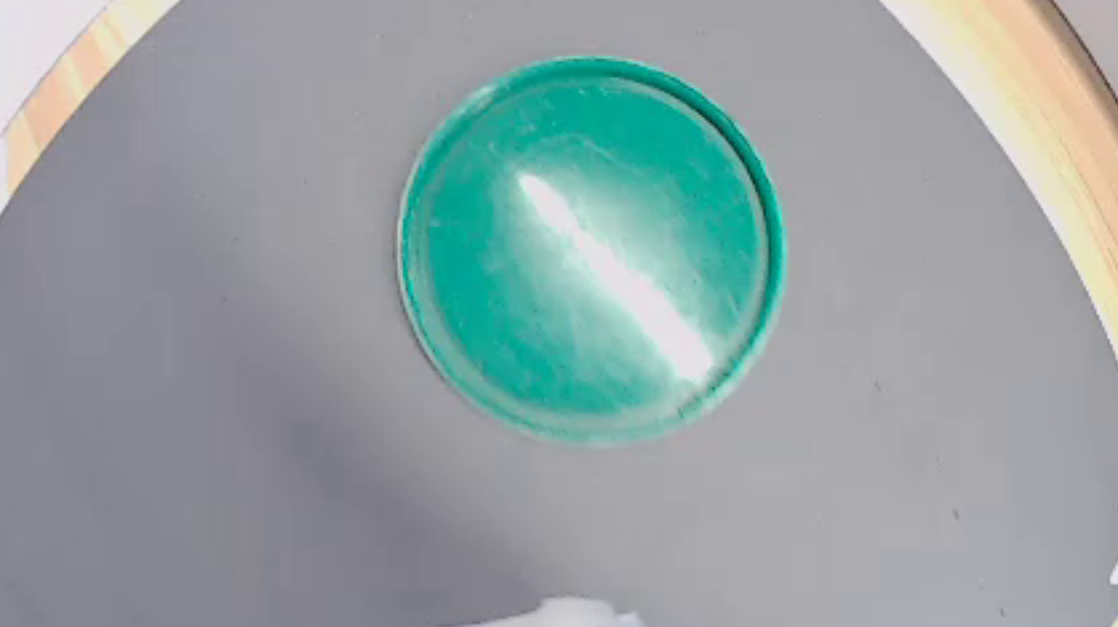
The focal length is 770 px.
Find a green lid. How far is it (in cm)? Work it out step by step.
Position in the image: (593, 244)
Edges: (398, 250), (783, 250)
Size in the image = 783 - 398 = 385 px
True size ≈ 8.7 cm
Distance = focal length × true size / size in the image = 770 × 8.7 / 385 = 17.4 cm
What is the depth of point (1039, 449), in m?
0.17
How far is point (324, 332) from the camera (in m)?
0.17
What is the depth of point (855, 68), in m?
0.18
